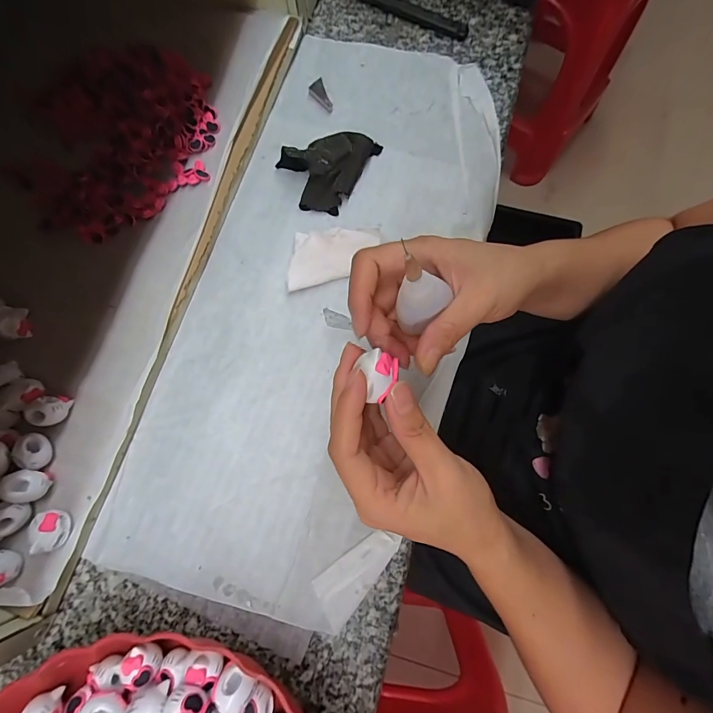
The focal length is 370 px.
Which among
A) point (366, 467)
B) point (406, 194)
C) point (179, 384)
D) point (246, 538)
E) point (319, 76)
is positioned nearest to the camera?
point (366, 467)

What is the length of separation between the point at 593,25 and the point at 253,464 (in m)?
1.302

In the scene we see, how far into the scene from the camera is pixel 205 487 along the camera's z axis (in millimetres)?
275

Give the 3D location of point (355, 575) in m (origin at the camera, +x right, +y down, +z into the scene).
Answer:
(-0.001, 0.152, 0.257)

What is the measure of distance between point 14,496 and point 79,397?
0.073m

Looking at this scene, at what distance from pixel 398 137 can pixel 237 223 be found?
0.173 metres

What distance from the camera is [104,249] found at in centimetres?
30.8

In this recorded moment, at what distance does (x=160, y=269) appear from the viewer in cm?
30.6

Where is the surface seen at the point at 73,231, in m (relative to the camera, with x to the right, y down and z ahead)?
(-0.237, -0.105, 0.310)

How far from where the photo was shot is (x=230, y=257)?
32.0 cm

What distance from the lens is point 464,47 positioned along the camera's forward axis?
0.383 meters

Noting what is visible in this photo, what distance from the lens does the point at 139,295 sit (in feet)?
0.988

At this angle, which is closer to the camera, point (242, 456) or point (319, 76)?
point (242, 456)

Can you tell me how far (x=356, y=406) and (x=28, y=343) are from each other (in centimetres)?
29.1

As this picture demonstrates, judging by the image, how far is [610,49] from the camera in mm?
1039

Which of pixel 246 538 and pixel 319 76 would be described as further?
pixel 319 76

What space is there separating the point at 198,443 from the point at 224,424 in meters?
0.023

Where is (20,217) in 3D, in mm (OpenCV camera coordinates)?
(-289, -120, 318)

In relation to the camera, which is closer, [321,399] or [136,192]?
[321,399]

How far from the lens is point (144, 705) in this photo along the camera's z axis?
21.1cm

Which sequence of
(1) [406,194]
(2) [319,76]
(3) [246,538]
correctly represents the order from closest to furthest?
1. (3) [246,538]
2. (1) [406,194]
3. (2) [319,76]

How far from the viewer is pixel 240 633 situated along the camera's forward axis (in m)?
0.253

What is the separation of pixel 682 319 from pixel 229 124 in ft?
1.225
